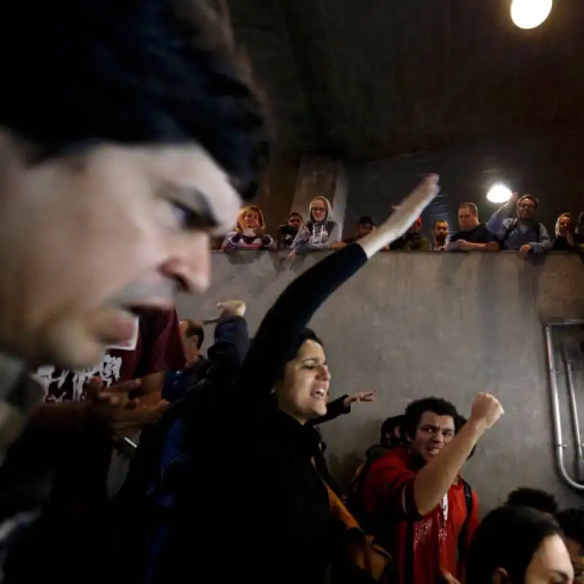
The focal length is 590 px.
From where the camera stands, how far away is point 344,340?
2674 millimetres

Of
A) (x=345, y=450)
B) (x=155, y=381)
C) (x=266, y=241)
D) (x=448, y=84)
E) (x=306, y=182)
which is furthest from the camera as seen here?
(x=306, y=182)

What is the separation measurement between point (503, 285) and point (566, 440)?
0.72 meters

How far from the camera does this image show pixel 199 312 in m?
2.79

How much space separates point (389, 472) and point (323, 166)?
402cm

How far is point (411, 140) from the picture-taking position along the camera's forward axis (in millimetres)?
4977

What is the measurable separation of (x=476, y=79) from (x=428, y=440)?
3.25m

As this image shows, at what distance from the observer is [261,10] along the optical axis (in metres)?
3.92

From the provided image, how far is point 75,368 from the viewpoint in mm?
395

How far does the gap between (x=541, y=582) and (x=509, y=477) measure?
1042 millimetres

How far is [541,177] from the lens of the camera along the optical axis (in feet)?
15.5

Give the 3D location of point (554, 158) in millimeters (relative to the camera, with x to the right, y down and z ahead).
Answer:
(2081, -1062, 4711)

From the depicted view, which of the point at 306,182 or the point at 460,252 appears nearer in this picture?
the point at 460,252

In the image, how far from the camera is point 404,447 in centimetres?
194

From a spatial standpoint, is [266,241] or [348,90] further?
[348,90]

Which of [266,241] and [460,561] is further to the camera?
[266,241]

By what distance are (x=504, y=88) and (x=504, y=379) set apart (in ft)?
9.04

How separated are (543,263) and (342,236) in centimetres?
244

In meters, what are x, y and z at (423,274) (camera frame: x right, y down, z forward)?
(0.61, -0.08, 2.76)

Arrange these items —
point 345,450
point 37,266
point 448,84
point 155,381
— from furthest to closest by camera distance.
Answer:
1. point 448,84
2. point 345,450
3. point 155,381
4. point 37,266

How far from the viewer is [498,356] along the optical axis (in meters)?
2.52

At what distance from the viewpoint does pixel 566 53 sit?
4.03 metres

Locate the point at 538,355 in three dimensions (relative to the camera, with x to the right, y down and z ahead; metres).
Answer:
(1.03, 0.27, 2.49)
